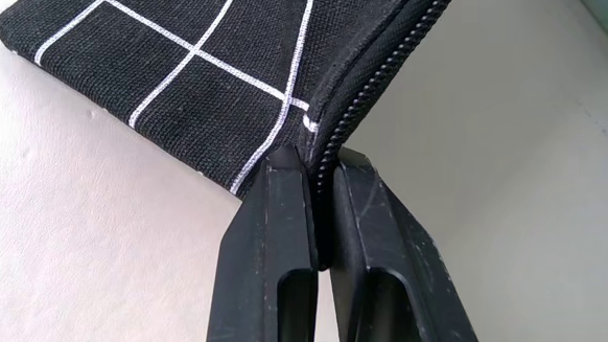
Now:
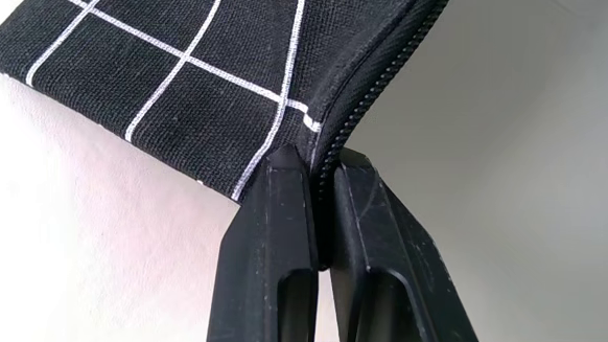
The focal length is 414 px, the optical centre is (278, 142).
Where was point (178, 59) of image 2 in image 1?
moved
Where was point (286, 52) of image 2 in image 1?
moved
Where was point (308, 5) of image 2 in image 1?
moved
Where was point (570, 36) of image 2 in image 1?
[594, 136]
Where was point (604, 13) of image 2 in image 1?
out of view
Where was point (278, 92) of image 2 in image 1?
moved
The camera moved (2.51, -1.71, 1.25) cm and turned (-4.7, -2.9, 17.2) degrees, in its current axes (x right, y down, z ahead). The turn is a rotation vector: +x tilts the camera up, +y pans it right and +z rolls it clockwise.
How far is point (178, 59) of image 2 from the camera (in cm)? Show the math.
In image 1: it moved, so can't triangulate
Estimated depth ≈ 12.4 cm
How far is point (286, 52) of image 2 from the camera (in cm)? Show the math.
In image 1: it moved, so can't triangulate
Estimated depth ≈ 10.9 cm
